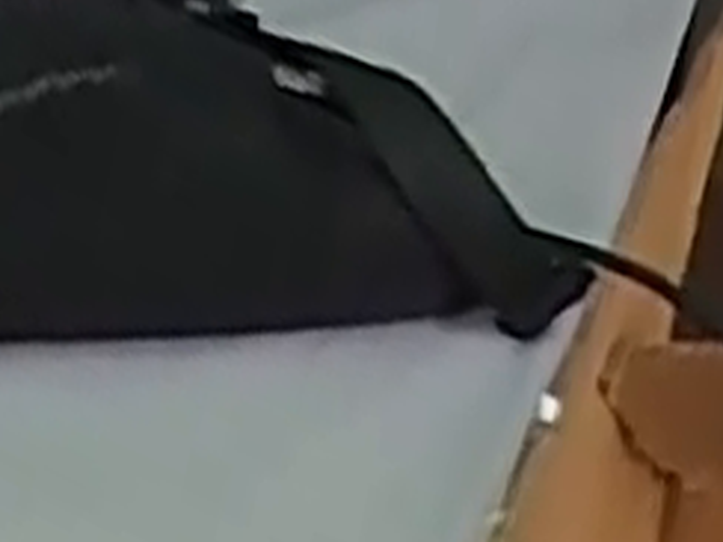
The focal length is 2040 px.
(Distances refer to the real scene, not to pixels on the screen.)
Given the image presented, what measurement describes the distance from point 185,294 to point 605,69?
0.958ft

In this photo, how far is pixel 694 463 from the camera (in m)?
0.950

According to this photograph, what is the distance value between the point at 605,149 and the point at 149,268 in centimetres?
30.9

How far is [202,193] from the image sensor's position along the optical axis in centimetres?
58.8

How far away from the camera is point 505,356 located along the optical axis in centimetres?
59.7

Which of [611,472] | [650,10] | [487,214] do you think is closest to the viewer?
[487,214]

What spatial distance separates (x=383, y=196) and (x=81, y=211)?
0.087 meters

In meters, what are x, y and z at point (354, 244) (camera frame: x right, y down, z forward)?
(-0.002, -0.008, 0.590)

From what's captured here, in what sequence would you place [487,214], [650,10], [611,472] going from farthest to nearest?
[611,472]
[650,10]
[487,214]

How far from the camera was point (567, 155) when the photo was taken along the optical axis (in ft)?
2.864

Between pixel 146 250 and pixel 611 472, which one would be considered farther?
pixel 611 472

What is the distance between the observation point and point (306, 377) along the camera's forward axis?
0.593 meters

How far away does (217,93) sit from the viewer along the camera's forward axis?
58.8cm

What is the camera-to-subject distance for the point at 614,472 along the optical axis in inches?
37.87

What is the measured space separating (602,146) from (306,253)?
28.6cm

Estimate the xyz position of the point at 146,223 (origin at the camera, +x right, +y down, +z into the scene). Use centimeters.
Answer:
(-6.2, -1.4, 59.1)

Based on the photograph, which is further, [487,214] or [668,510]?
[668,510]

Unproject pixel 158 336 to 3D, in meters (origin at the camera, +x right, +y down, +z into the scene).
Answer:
(-0.059, 0.019, 0.594)

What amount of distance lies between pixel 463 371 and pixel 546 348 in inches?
0.99

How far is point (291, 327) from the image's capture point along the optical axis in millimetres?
596

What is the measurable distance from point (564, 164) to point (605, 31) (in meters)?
0.081

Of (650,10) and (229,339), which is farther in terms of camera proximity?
(650,10)

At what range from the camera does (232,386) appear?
593 mm
